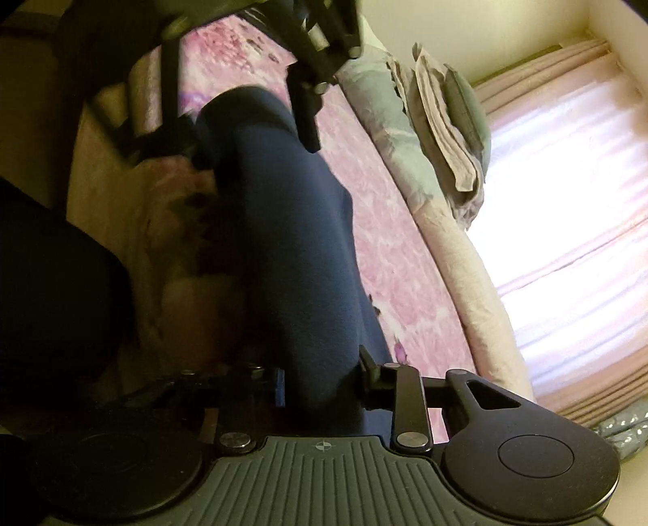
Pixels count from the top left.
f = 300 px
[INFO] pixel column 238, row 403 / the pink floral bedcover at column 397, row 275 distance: 44 cm
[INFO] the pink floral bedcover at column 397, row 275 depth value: 49 cm
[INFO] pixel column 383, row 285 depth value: 41 cm
